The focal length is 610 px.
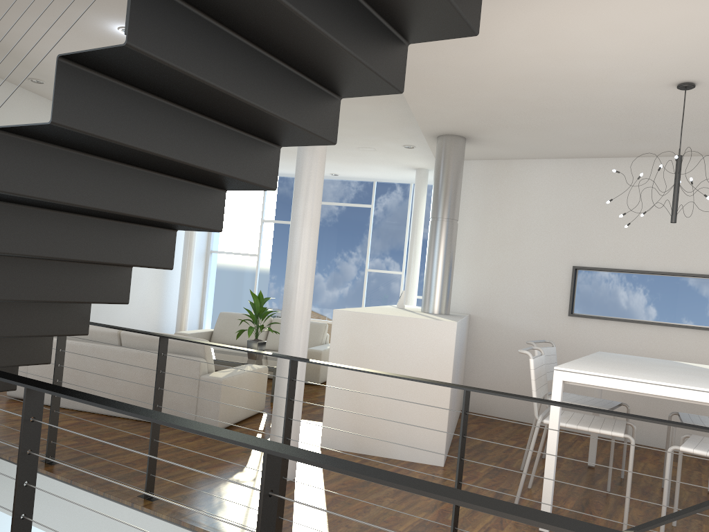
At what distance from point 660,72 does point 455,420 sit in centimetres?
260

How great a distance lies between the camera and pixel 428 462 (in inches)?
141

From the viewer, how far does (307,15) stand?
1.55m

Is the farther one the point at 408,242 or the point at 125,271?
the point at 408,242

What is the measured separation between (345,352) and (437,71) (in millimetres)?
1693

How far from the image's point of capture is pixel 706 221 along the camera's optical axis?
14.9ft

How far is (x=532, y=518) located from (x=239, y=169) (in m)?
1.59

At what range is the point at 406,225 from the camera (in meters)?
8.15

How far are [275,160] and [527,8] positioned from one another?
1231 mm

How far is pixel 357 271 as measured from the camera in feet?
27.2

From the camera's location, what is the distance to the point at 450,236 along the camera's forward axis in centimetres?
463

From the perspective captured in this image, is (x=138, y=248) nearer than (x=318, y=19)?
No

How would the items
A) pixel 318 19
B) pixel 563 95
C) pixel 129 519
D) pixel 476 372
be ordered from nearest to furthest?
pixel 318 19 → pixel 129 519 → pixel 563 95 → pixel 476 372

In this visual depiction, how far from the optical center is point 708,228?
4.52 m

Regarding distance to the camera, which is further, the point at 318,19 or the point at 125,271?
the point at 125,271

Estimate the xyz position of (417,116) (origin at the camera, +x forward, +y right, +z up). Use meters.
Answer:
(4.22, 0.43, 1.14)

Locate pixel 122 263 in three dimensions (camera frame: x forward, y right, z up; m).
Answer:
(2.32, -0.88, 0.07)

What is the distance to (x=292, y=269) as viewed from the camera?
3.06m

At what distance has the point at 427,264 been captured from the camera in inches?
184

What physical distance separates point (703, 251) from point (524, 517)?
4.40 meters

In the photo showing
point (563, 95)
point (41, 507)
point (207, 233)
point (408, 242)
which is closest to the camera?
point (41, 507)

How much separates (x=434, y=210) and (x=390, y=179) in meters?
3.36

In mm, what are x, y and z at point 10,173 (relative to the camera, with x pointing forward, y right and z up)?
(1671, -936, 295)
